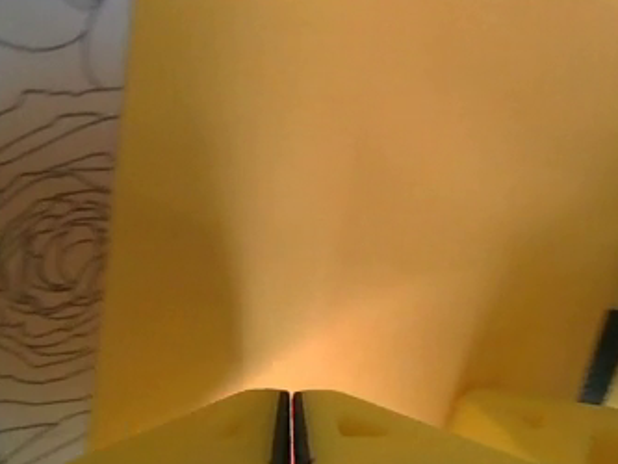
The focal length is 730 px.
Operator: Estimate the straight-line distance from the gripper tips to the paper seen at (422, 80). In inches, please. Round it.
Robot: Roughly 2 inches
